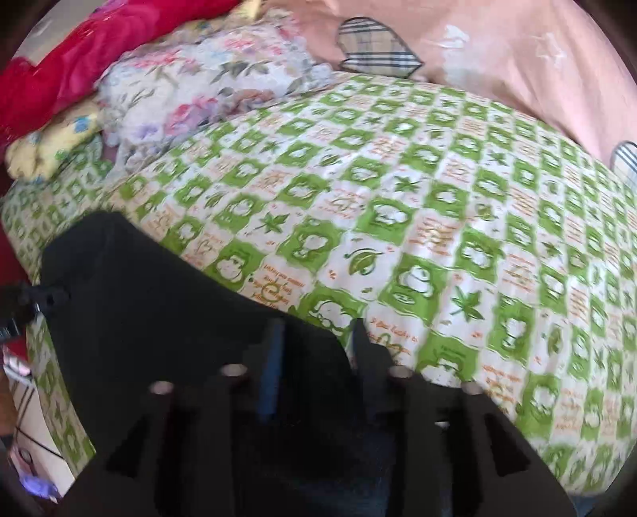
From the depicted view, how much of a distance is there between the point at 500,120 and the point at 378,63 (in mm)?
237

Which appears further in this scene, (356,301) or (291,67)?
(291,67)

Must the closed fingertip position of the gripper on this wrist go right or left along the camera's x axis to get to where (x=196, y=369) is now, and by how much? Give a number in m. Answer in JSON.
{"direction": "left", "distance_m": 0.063}

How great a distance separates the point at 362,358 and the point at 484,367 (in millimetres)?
94

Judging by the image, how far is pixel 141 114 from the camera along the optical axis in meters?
0.26

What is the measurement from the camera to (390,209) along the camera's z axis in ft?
0.63

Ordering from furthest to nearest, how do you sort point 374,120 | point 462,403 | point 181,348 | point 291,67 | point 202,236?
point 291,67, point 374,120, point 202,236, point 181,348, point 462,403

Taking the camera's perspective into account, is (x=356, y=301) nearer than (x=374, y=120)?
Yes

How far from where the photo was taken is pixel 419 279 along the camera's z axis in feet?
0.50

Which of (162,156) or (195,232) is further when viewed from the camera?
(162,156)

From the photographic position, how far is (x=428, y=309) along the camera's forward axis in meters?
0.14

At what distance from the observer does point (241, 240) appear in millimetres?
192

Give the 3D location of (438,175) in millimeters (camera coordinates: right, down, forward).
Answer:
(120, -85, 207)

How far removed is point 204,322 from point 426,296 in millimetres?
136

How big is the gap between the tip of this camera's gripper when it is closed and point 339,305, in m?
0.03

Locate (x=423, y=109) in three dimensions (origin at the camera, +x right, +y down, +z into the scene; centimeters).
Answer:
(14.4, -20.5, 26.0)

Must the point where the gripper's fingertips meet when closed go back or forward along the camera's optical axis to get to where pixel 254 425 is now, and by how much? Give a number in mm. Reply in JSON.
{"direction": "back", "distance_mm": 69}

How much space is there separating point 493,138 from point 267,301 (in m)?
0.32

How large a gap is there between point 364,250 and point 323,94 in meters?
0.29

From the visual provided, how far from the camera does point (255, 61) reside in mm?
313

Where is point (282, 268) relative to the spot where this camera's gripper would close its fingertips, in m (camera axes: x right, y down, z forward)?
(-0.025, -0.032, 0.043)

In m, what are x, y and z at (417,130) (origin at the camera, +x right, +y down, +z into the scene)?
(0.120, -0.156, 0.241)

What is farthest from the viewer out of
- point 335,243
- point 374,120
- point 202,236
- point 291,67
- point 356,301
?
point 291,67

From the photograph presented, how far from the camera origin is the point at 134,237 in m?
0.17

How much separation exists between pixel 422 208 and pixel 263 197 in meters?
0.14

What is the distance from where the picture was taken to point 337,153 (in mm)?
241

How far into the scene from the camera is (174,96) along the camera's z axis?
28.0 centimetres
